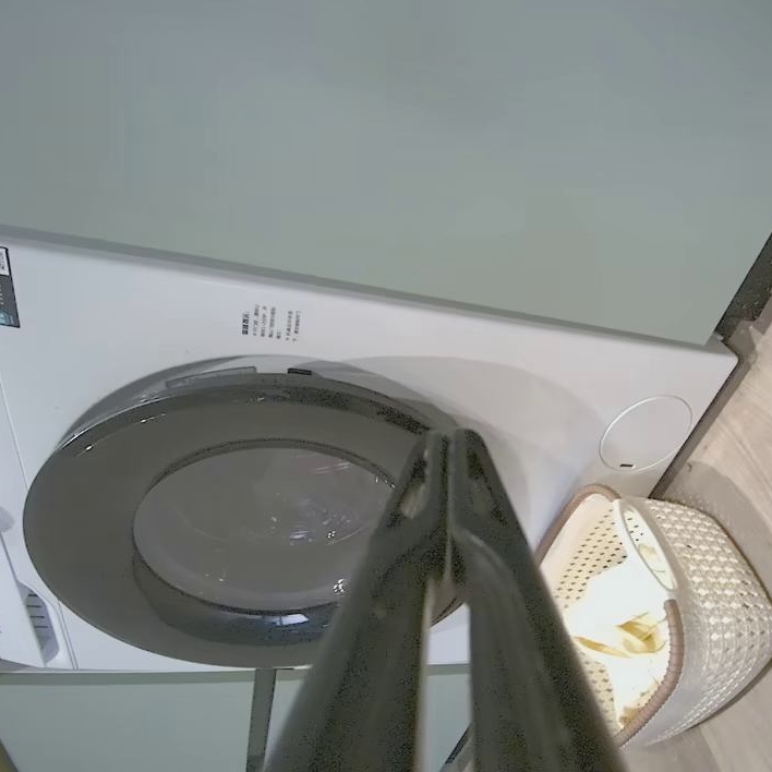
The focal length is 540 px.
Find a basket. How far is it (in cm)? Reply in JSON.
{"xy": [690, 577], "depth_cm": 49.1}
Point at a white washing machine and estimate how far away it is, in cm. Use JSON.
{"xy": [153, 413], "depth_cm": 43.2}
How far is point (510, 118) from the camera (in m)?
0.387
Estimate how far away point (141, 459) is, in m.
0.470
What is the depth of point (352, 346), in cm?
46.8
